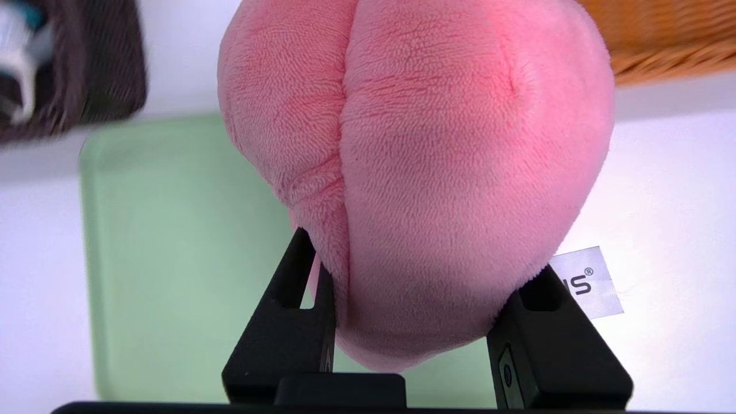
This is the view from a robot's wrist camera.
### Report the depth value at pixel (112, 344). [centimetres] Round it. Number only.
35

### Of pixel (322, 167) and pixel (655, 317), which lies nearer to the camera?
pixel (322, 167)

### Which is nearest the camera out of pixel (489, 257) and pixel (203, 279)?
pixel (489, 257)

